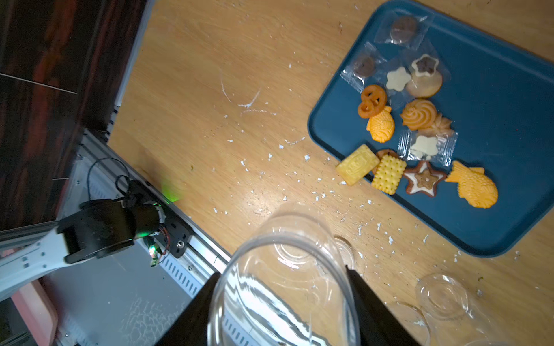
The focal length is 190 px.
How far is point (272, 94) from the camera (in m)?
0.347
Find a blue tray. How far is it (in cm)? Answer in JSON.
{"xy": [494, 104], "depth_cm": 24.9}
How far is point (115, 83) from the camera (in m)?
0.497
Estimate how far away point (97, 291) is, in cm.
50.9
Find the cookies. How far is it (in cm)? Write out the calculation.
Position in the image: (387, 128)
Opposite edges: (375, 115), (392, 136)
Span in the image = sqrt((392 - 375)^2 + (136 - 115)^2) = 27 px
Physical span ≈ 3.6 cm
Depth = focal length * physical span / span in the image = 190 * 3.6 / 27 = 25.3 cm
